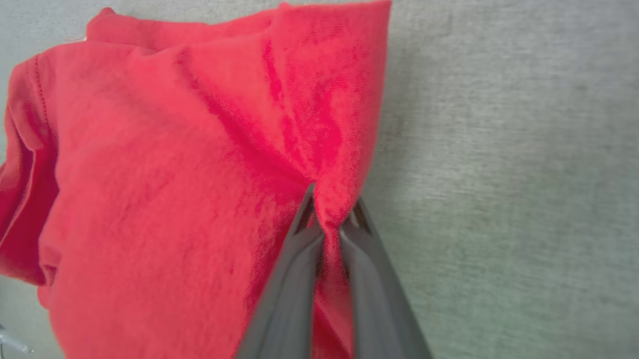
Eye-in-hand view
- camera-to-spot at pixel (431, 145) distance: 11 centimeters.
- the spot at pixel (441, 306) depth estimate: 11 centimeters.
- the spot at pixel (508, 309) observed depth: 10 centimeters.
